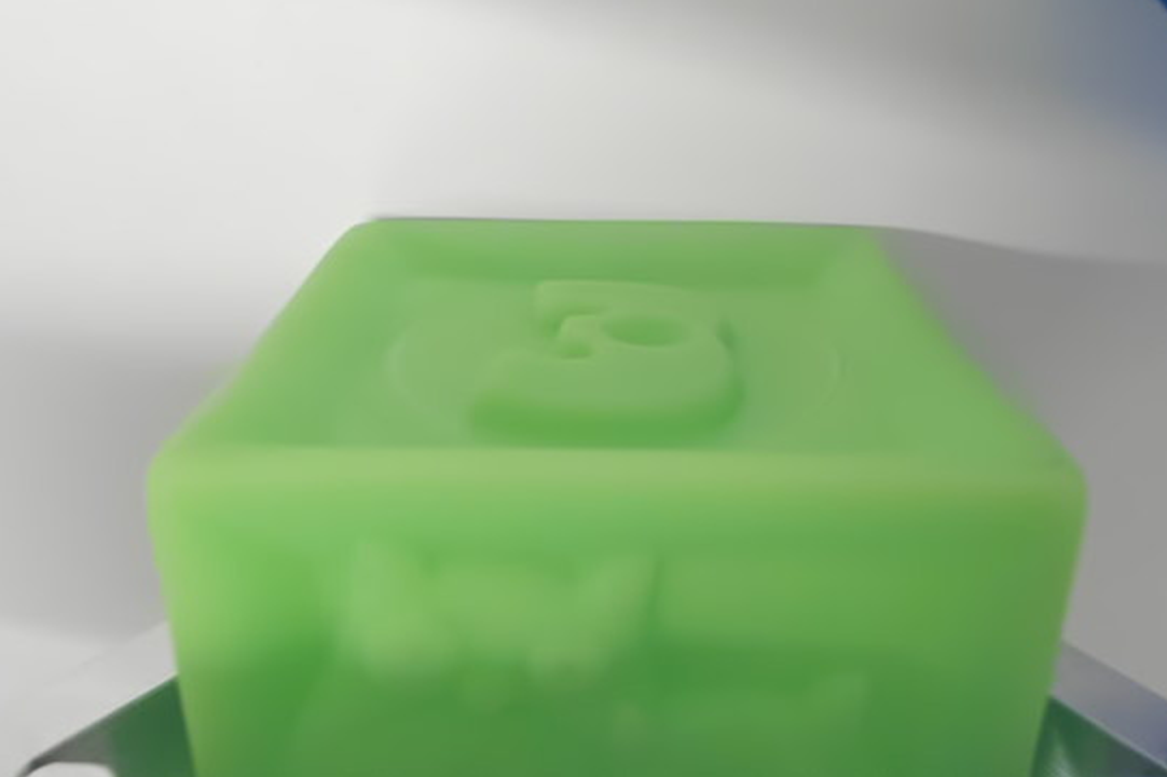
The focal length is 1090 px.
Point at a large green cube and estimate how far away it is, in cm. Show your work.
Position in the image: (553, 503)
Edges: (152, 502), (1081, 502)
Span in pixels = 1081 - 152 = 929 px
True span ≈ 5.9 cm
Depth = focal length · true span / span in pixels = 1090 · 5.9 / 929 = 6.9 cm
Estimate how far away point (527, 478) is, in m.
0.07
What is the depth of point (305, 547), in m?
0.07
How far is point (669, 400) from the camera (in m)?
0.08
